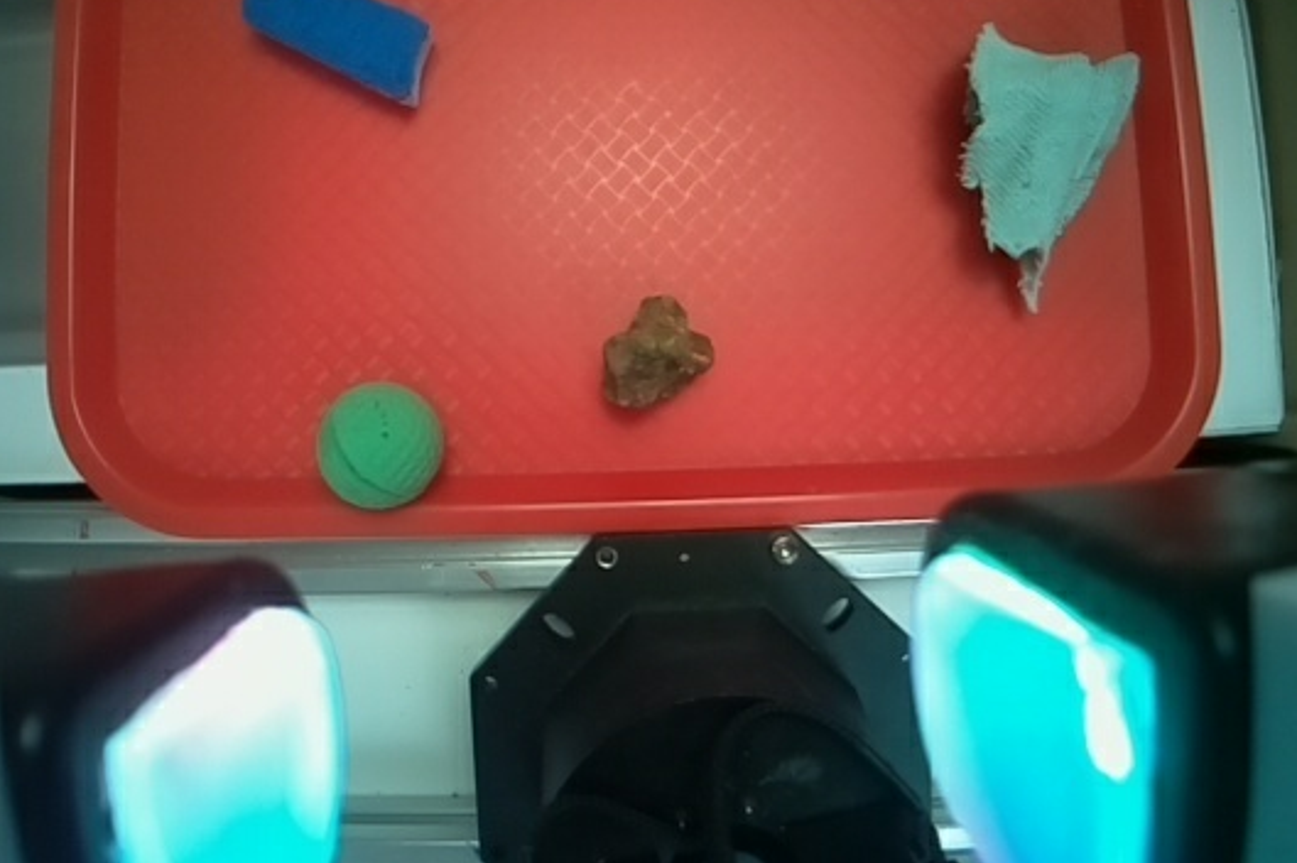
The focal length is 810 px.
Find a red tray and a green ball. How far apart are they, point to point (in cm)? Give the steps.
Red tray: at (136, 464), depth ~ 27.2 cm
Green ball: at (383, 444), depth ~ 25.3 cm
Gap in the image plane ~ 9.4 cm
Depth gap = 27.2 - 25.3 = 1.9 cm
Total distance = sqrt(gap in the image plane**2 + depth gap**2) = sqrt(9.4**2 + 1.9**2) = 9.6 cm
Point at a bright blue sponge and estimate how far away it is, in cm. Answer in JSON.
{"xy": [337, 28], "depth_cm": 27.2}
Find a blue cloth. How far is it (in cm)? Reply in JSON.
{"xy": [1040, 148], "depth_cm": 25.6}
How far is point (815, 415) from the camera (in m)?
0.285
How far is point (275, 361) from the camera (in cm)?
28.2
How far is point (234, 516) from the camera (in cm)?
26.8
